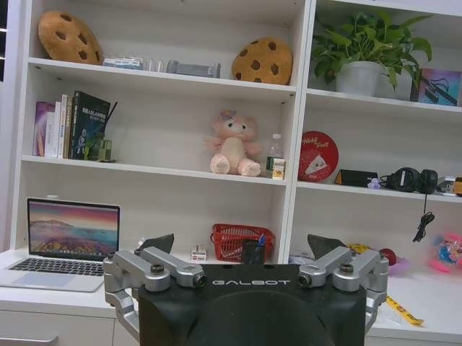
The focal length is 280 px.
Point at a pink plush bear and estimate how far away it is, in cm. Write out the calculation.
Pixel: (236, 131)
Endpoints: (207, 142), (255, 143)
Size in pixels = sqrt((255 - 207)^2 + (143 - 142)^2) = 48 px
Actual size ≈ 20.0 cm
Distance = focal length * actual size / size in pixels = 280 * 20.0 / 48 = 116.7 cm
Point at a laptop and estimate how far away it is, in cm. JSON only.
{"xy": [73, 234], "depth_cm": 93.1}
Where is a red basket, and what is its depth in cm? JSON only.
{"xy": [227, 237], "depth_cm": 109.7}
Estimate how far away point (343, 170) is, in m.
1.206
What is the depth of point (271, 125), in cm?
126.4
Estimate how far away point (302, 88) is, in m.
1.025
